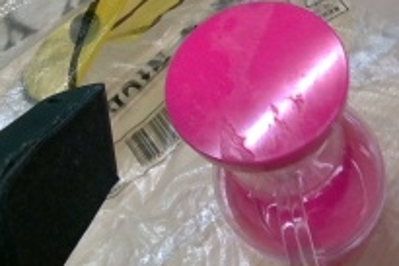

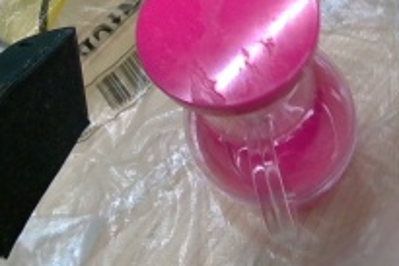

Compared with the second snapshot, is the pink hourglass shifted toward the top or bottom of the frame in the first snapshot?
bottom

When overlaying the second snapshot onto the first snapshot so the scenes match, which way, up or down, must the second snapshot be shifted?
down

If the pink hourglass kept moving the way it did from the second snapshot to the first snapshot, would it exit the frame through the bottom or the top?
the bottom

